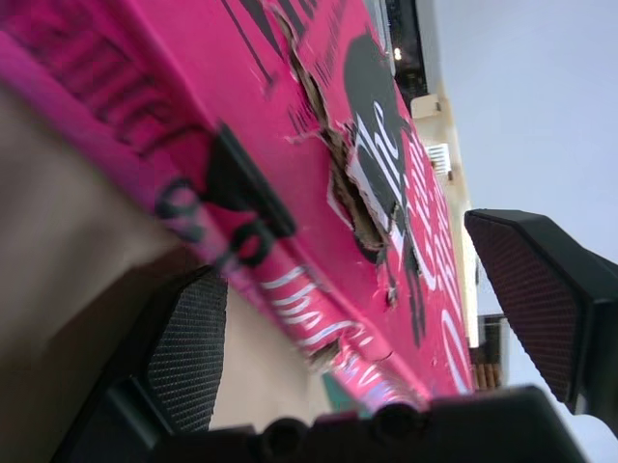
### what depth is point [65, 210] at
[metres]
0.073 m.

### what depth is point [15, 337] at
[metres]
0.064 m.

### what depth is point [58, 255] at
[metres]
0.071 m.

